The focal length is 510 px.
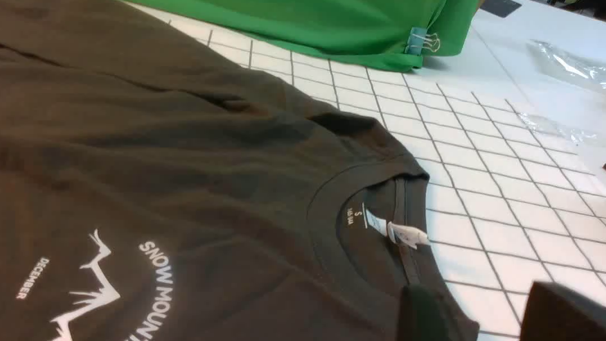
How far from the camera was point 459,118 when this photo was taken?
59.7cm

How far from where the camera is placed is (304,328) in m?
0.287

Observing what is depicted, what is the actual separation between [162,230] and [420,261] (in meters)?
0.178

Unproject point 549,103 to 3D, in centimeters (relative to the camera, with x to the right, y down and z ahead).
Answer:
(34.1, -9.3, 72.0)

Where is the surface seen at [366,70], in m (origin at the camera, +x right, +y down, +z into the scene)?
(0.080, -0.125, 0.650)

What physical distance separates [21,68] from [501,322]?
424 mm

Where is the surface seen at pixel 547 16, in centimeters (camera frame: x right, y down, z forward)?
(57.1, -36.1, 122.4)

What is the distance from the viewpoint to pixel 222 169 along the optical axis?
0.393 meters

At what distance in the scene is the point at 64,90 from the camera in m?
0.429

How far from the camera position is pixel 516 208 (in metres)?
0.459

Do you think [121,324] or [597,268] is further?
[597,268]

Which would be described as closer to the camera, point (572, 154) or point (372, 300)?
point (372, 300)

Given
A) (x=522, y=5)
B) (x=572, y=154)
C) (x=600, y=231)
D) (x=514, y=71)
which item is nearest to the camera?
(x=600, y=231)

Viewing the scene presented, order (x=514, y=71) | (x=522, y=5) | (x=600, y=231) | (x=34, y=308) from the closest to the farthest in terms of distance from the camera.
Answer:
(x=34, y=308), (x=600, y=231), (x=514, y=71), (x=522, y=5)

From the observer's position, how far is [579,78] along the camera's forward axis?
2.793 ft

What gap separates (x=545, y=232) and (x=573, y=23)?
38.52 inches

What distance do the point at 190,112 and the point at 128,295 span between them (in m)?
0.214

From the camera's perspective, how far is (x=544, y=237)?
0.431 m

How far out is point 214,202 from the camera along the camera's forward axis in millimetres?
356

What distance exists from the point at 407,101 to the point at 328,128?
15.4 centimetres

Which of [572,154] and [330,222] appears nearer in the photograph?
[330,222]

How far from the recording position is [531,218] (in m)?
0.450

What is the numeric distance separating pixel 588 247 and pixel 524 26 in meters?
0.763
